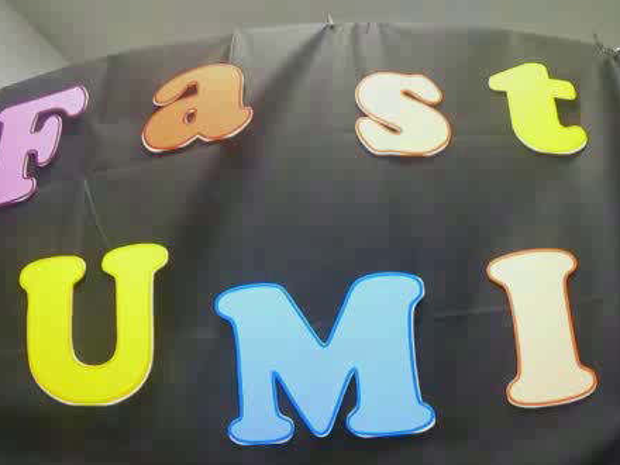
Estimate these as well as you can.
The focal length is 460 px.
Question: What's the distance to point x=128, y=409 from the camera position?
Answer: ~68.1 centimetres

Question: From the camera, how far is point x=254, y=158?
Answer: ~83.9 centimetres

Question: How far is point x=326, y=159 from me, looking through this camera?
Answer: ~82.6 centimetres

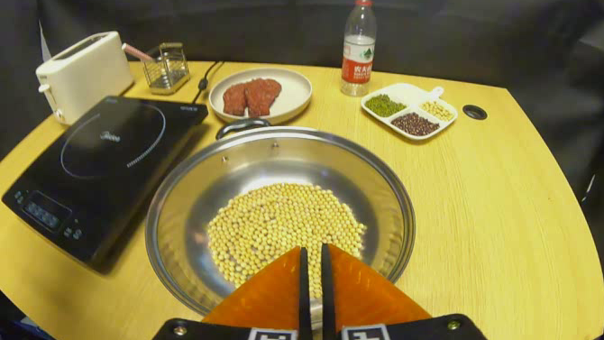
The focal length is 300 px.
Question: What's the distance to the induction cooktop at x=109, y=161 from the camera position?
Answer: ~34.8 centimetres

Question: From the camera, how far is point x=526, y=16?
Answer: ~41.9 centimetres

Question: How far is the divided dish at x=413, y=110 from me, looking through this camera?
Answer: ~50.4 centimetres

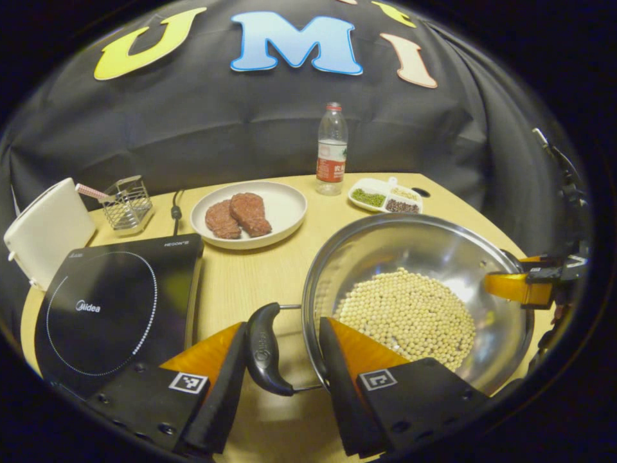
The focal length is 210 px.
Question: What's the distance to the steel pot at x=421, y=289 from the camera position?
Answer: ~22.4 centimetres

Question: From the camera, how far is point x=389, y=101?
Answer: ~41.9 centimetres

Question: How far is point x=174, y=297 from me, looking through this camera?
Answer: ~15.6 centimetres

